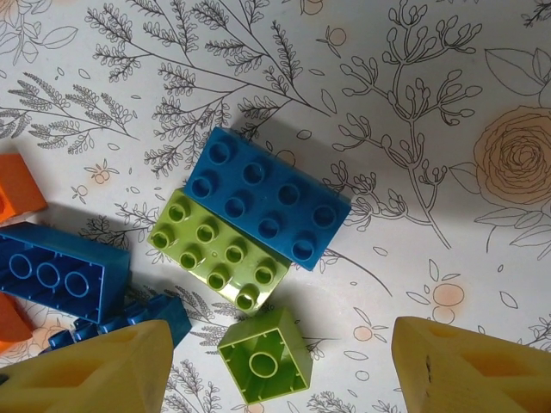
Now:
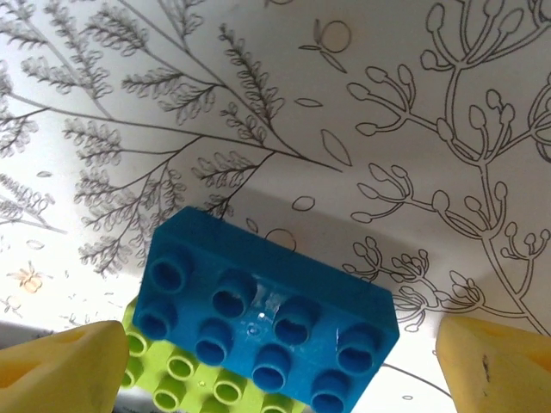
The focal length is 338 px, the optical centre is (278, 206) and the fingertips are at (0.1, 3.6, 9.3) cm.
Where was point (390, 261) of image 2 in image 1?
[353, 179]
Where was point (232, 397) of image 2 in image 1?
[236, 259]
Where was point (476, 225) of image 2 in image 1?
[405, 159]
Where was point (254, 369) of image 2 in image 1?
[260, 222]
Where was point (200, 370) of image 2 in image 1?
[218, 238]
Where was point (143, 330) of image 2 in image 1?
[192, 193]
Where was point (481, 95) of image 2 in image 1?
[413, 80]
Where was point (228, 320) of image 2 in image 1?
[250, 186]
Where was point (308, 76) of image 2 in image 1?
[319, 56]
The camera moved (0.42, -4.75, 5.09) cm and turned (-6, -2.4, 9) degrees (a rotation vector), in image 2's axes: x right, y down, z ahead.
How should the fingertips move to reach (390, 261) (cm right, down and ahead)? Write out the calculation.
Same point in image 1: (353, 179)
Lens distortion: small
Corrected for the turn = (353, 179) rotated by (6, 2.4, -9) degrees = (361, 130)
Parallax in y = 130 - 261 = -131 px
Pixels from centre = 130 - 206 = -76 px
Depth = (focal length * move down - pixels from centre * move ahead) / parallax = (338 * (-4.75) - (-76) * 5.09) / (-131) = (-1605.5 - (-386.84)) / (-131) = -1218.66 / (-131) = 9.3 cm
Right of the camera = (x - centre x) * depth / focal length = (390 - 278) * 9.3 / 338 = 3.1 cm
Down from the camera = (y - centre y) * depth / focal length = (261 - 206) * 9.3 / 338 = 1.5 cm
Offset = (right, down, depth) - fingertips = (3.1, 1.5, 9.3) - (0.1, 3.6, 9.3) = (3.0, -2.1, 0.0) cm
If I closed now, would that point be between the fingertips? maybe
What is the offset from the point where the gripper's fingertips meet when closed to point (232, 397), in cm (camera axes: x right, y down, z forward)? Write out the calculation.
Same point in image 1: (236, 259)
Lens distortion: small
Corrected for the turn = (236, 259) rotated by (6, 2.4, -9) degrees = (257, 228)
Parallax in y = 228 - 397 = -169 px
Pixels from centre = 228 - 206 = 22 px
Depth = (focal length * move down - pixels from centre * move ahead) / parallax = (338 * (-4.75) - 22 * 5.09) / (-169) = (-1605.5 - 111.98) / (-169) = -1717.48 / (-169) = 10.2 cm
Right of the camera = (x - centre x) * depth / focal length = (232 - 278) * 10.2 / 338 = -1.4 cm
Down from the camera = (y - centre y) * depth / focal length = (397 - 206) * 10.2 / 338 = 5.8 cm
Offset = (right, down, depth) - fingertips = (-1.4, 5.8, 10.2) - (0.1, 3.6, 9.3) = (-1.5, 2.2, 0.9) cm
If I closed now, would that point be between the fingertips? no
